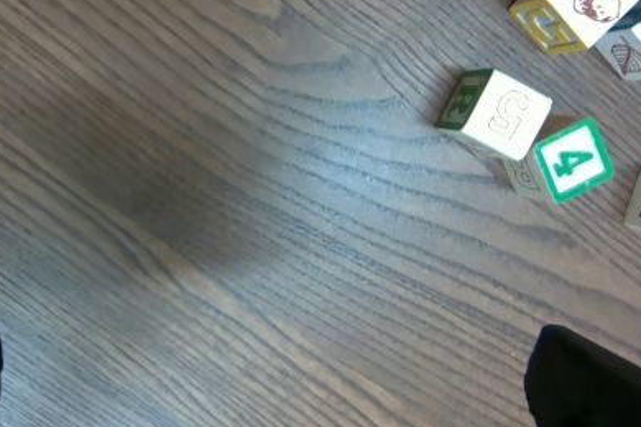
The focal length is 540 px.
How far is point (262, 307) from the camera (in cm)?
26.0
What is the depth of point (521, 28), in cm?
25.2
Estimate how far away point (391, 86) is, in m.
0.252
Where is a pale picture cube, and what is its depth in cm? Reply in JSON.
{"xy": [495, 114], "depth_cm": 22.5}
